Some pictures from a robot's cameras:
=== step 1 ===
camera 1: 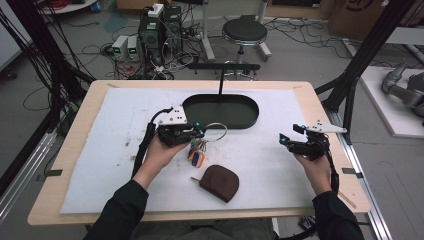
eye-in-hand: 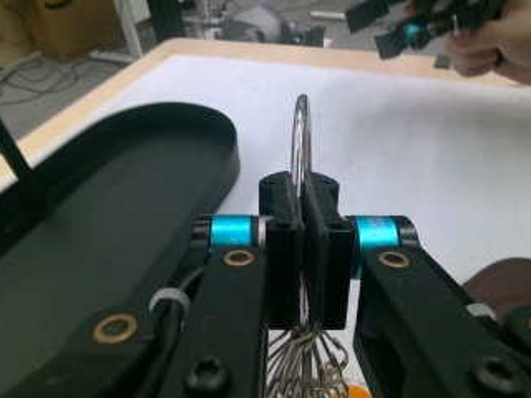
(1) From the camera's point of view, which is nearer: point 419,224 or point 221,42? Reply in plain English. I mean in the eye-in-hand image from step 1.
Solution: I'd say point 419,224.
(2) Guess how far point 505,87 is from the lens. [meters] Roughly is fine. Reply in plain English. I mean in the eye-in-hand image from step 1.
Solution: Estimated at 0.41 m.
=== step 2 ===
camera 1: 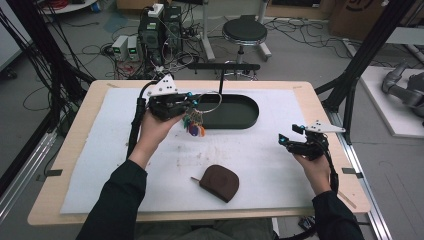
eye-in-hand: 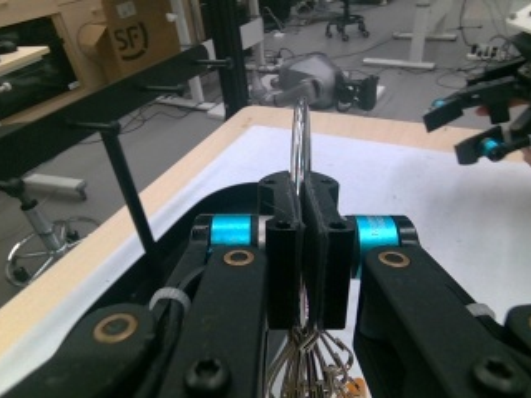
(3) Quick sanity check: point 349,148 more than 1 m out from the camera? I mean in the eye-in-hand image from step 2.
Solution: No.
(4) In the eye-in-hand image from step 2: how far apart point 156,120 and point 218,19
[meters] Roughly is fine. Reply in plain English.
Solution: Approximately 1.10 m.
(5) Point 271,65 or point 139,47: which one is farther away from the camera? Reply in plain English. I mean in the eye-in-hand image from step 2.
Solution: That would be point 271,65.
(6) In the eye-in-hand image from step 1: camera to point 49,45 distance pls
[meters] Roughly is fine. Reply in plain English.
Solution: Maybe 2.13 m.
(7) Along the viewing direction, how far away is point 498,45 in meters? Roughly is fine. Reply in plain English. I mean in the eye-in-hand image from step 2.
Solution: Depth: 2.57 m.
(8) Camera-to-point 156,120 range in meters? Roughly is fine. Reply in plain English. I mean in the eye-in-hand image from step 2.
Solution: 2.18 m or so.
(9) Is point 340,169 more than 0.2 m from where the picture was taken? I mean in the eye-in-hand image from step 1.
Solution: Yes.
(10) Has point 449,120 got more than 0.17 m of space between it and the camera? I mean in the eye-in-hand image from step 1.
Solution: Yes.
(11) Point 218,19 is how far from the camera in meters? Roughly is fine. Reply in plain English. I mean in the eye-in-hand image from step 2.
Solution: The camera is 1.20 m from point 218,19.
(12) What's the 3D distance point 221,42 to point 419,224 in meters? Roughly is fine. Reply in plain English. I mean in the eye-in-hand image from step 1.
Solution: I'd say 0.49 m.
